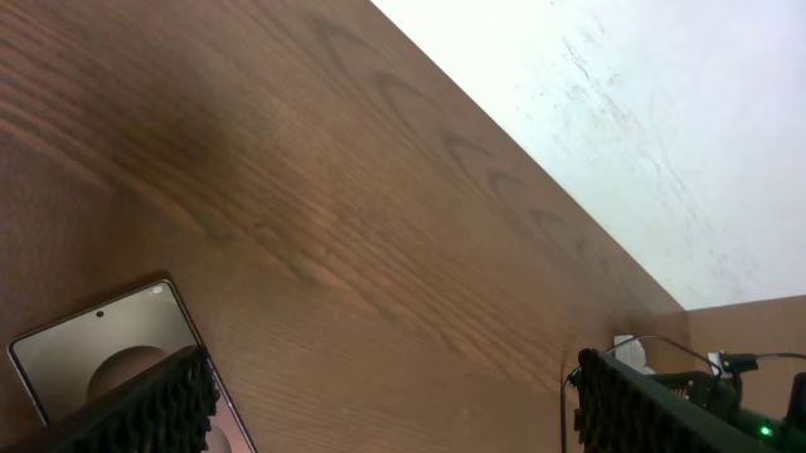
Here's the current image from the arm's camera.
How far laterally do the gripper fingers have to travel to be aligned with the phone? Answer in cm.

left: 17.4

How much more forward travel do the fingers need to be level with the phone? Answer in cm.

8.9

